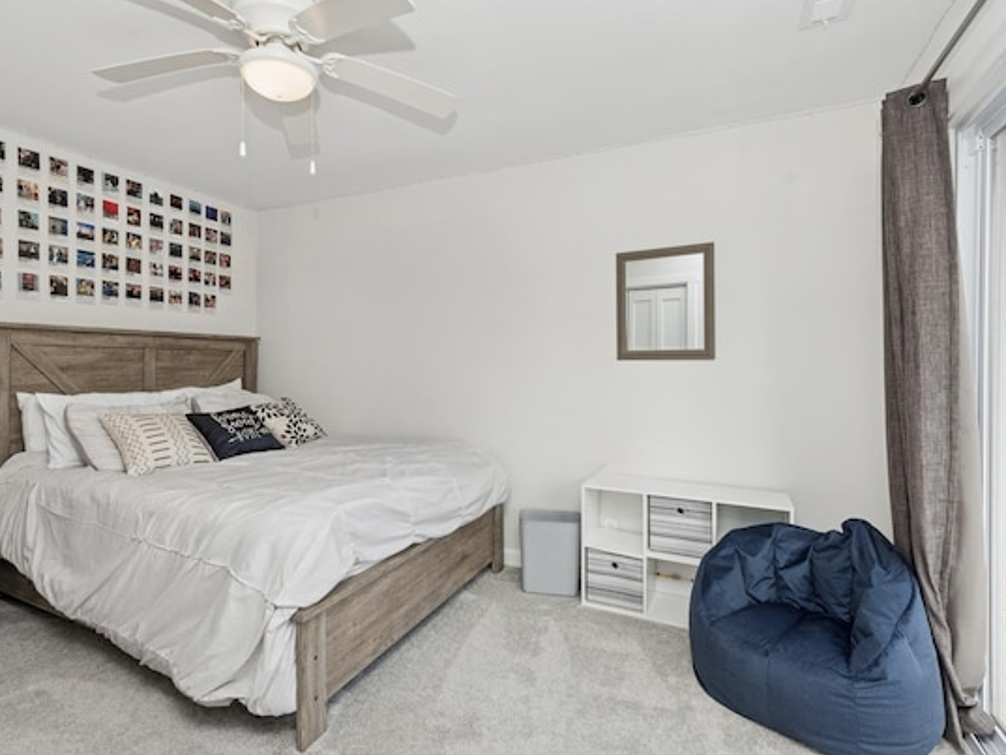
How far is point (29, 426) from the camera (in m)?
2.781
